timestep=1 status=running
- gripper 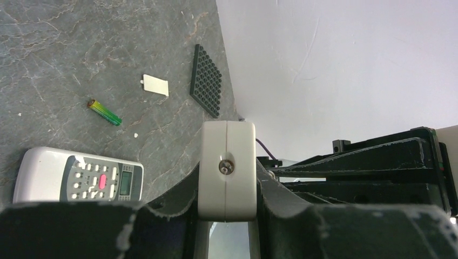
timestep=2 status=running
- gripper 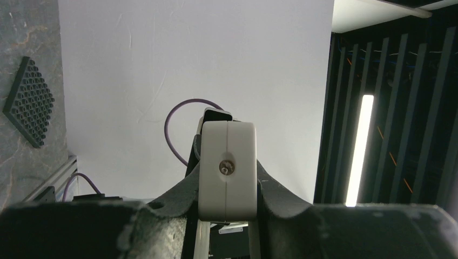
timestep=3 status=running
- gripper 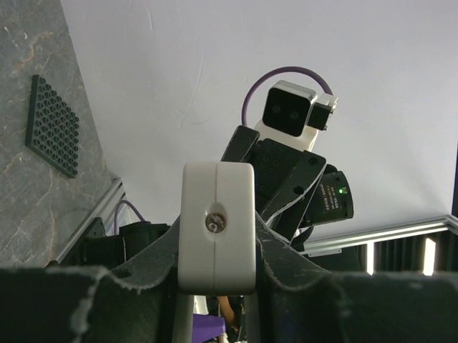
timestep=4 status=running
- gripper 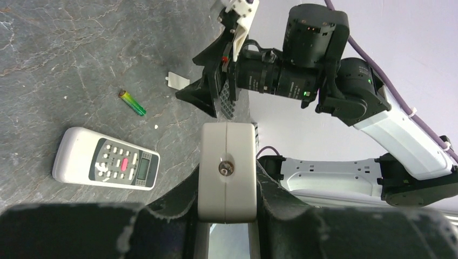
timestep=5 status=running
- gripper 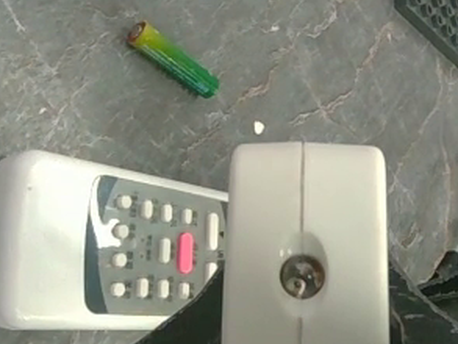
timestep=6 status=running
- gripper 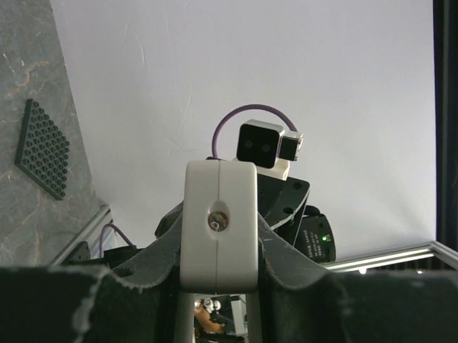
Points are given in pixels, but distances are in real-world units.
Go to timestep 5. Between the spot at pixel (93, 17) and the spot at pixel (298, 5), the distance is 0.136 m.
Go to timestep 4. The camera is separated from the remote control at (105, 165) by 0.248 m.
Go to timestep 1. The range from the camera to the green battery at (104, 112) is 0.263 m.
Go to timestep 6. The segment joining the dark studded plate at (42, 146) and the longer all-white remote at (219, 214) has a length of 0.526 m.
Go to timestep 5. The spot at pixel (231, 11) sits 0.316 m from the camera.
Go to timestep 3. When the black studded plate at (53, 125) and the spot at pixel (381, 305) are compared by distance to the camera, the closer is the spot at pixel (381, 305).
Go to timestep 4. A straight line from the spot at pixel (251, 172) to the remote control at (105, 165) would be 0.223 m long.
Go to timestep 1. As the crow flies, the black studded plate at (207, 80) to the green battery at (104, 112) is 0.294 m.
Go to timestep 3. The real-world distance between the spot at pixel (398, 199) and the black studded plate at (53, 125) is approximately 0.887 m.
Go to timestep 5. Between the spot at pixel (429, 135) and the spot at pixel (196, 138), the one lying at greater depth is the spot at pixel (429, 135).
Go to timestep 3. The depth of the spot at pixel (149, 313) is 0.052 m.
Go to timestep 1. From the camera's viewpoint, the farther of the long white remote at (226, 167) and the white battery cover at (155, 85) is the white battery cover.
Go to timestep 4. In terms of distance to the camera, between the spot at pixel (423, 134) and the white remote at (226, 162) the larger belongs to the spot at pixel (423, 134).
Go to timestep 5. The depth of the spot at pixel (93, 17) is 0.256 m.
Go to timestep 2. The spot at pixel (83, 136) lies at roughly 0.717 m from the camera.
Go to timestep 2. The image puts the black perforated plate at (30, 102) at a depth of 0.427 m.
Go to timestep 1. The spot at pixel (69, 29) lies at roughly 0.238 m from the camera.
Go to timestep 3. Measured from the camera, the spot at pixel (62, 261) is 0.469 m away.
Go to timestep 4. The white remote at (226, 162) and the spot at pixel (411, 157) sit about 0.398 m from each other.
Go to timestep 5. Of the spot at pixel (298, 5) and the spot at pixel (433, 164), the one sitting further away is the spot at pixel (433, 164).
